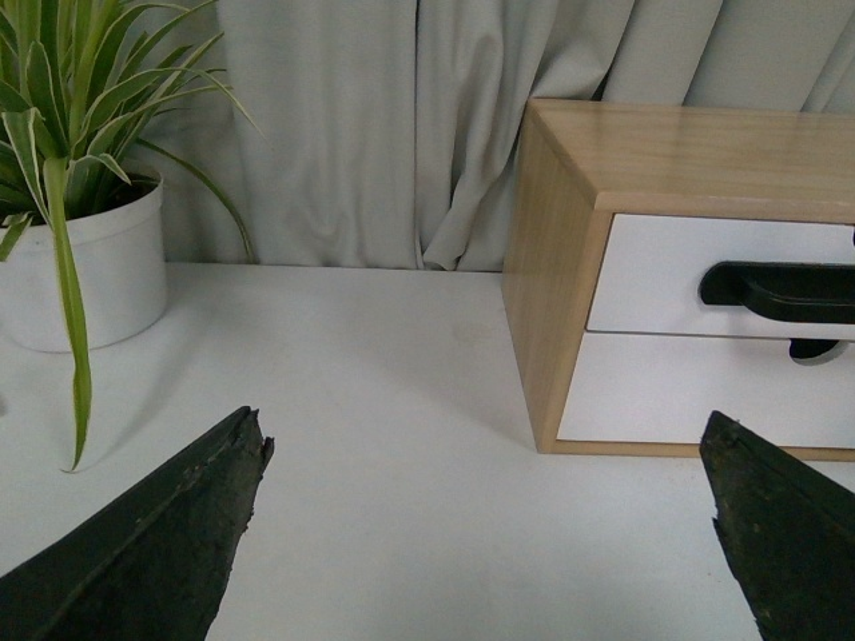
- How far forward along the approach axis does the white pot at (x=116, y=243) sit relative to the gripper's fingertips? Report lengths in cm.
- 33.9 cm
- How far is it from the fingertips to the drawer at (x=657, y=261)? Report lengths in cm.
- 24.7 cm
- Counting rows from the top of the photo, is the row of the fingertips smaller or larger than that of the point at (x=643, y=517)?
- smaller
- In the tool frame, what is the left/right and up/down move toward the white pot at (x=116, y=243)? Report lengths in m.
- left: 0.269 m; down: 0.093 m
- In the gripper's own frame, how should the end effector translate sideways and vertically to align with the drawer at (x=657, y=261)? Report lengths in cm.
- right: 12.4 cm; down: 5.4 cm
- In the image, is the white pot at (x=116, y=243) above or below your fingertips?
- above
